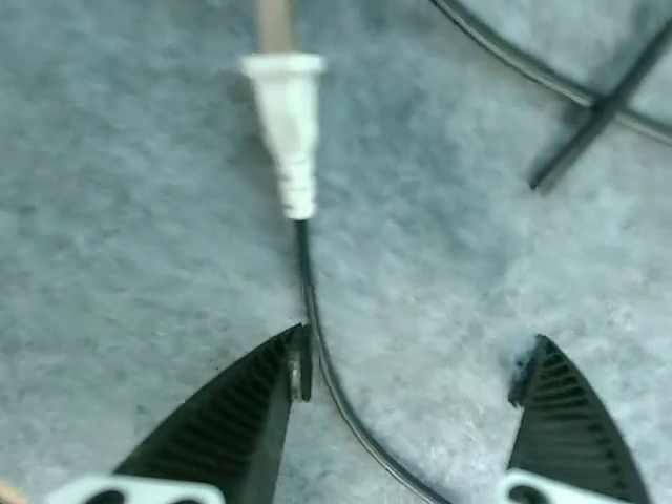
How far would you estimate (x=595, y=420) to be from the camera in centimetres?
9.0

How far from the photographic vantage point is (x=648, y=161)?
0.126 m

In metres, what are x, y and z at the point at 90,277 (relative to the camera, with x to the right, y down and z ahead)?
(-0.071, 0.007, 0.132)

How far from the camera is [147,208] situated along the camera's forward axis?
127 mm

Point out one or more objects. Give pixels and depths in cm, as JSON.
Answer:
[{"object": "plug", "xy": [285, 117], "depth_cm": 11.0}, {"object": "carpet", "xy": [126, 211], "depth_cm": 12.8}]

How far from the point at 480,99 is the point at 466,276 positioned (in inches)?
1.87

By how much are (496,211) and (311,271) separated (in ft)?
0.175

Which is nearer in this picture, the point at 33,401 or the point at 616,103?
the point at 616,103

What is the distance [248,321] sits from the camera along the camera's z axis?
13.7 cm

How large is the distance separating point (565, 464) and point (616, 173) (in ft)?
0.265

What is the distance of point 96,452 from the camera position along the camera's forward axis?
14.7 cm

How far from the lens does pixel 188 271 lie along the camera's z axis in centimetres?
13.2

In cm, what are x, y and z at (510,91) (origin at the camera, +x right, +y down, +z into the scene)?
(4.2, -4.1, 12.1)

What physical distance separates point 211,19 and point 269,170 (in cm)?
3.8

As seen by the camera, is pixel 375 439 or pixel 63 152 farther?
pixel 375 439

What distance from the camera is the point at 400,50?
4.65 inches

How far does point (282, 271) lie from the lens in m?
0.133
